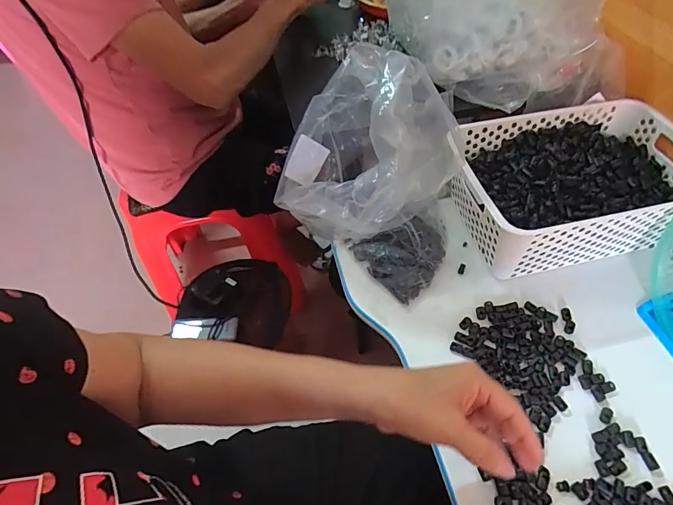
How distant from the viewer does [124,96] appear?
771 millimetres

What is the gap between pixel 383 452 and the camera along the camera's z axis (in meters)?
0.517

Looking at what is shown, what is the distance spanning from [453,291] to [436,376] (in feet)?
0.734

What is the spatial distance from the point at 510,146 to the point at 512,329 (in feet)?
0.916

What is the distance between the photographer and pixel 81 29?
64.0 cm

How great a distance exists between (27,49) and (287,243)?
674 millimetres

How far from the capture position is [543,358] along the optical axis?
1.466 ft

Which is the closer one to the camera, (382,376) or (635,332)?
(382,376)

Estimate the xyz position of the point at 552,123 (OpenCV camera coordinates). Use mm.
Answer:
(324, -194, 587)

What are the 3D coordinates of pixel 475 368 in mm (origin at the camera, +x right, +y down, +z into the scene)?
(111, 92, 315)

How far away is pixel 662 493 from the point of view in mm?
356

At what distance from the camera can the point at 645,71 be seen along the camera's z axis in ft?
1.944

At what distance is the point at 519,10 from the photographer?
2.070ft

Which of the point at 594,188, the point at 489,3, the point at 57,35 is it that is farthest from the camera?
the point at 57,35

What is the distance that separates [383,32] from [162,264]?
0.801 meters

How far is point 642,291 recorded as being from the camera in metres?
0.498

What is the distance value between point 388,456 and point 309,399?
24.5 centimetres

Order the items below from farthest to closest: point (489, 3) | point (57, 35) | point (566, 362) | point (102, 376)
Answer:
1. point (57, 35)
2. point (489, 3)
3. point (566, 362)
4. point (102, 376)

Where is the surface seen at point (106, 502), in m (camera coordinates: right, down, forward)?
(-0.122, 0.134, 0.233)

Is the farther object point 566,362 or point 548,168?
point 548,168

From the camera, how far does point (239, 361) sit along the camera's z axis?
35.8cm

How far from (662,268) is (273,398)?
488 millimetres

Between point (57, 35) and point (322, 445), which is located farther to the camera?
point (57, 35)
